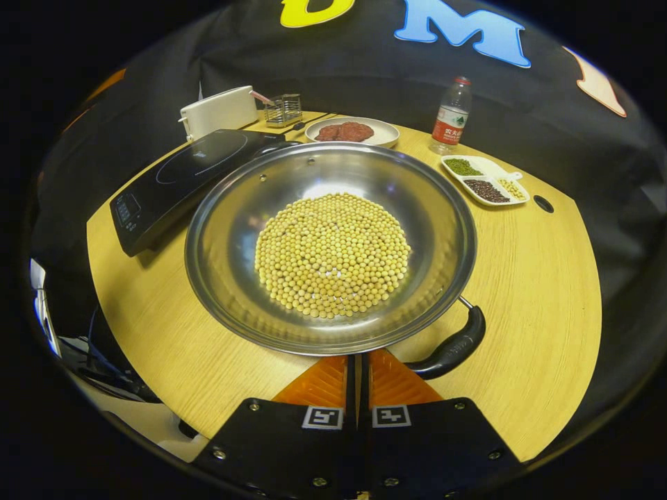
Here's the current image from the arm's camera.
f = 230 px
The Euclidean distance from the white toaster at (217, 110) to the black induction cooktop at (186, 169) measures 0.308m.
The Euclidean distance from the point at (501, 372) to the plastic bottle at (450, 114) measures 0.483m.
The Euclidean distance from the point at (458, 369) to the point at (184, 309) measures 0.294m.
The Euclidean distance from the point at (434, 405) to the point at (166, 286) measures 0.302m.
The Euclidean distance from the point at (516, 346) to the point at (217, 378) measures 0.305m.
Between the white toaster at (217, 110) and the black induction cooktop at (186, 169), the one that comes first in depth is the black induction cooktop.
